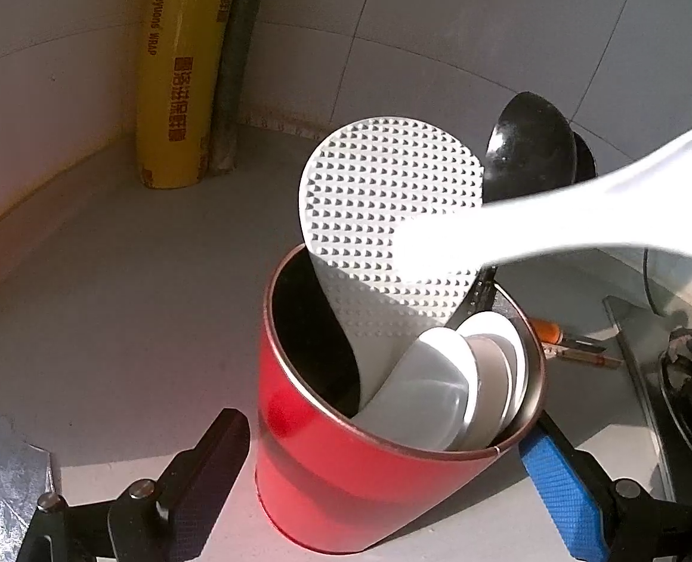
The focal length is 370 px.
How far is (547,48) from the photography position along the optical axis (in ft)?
1.158

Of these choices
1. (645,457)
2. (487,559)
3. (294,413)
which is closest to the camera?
(294,413)

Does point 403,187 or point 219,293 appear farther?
point 219,293

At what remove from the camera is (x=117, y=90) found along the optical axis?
0.397 m

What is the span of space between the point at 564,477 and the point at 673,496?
0.352 m

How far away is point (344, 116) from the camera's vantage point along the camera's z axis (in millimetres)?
485

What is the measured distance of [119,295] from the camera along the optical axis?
283 mm

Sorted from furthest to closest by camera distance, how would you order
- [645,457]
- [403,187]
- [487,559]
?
1. [645,457]
2. [487,559]
3. [403,187]

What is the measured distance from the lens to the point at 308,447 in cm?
9.9

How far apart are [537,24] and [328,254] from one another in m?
0.457

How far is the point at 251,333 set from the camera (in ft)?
0.946

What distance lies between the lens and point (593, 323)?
0.421 meters

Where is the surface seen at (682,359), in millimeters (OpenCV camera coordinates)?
(462, 97, 334)

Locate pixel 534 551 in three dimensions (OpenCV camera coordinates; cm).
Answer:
(13.2, 19.5, 18.4)

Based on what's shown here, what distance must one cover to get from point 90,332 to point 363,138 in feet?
0.873

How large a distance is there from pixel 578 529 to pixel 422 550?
16.2 centimetres

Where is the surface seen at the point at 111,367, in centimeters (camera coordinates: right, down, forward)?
(-18.2, 6.0, 23.1)

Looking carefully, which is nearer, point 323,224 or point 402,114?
point 323,224

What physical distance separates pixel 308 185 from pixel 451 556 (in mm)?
232

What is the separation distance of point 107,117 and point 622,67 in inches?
28.61

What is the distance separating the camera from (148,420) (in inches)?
8.30

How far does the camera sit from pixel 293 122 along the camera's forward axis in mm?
502
